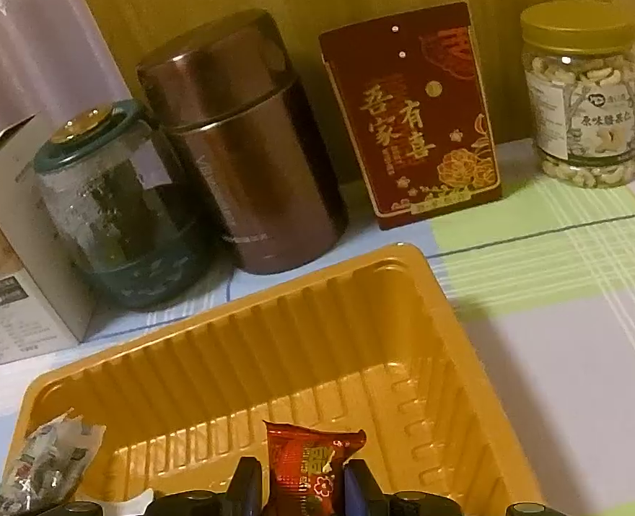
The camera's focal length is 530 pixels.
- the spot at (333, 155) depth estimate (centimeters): 48.9
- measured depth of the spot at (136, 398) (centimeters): 33.1
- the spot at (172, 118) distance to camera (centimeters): 38.5
